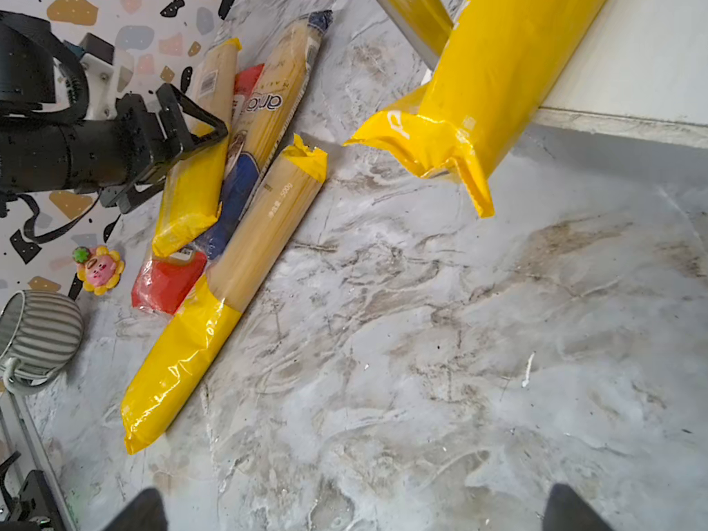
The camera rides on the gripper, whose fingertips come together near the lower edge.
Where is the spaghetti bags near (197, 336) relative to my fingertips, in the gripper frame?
134 millimeters to the left; 164 millimeters down; 270 millimeters forward
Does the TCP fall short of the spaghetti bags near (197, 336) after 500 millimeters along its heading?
no
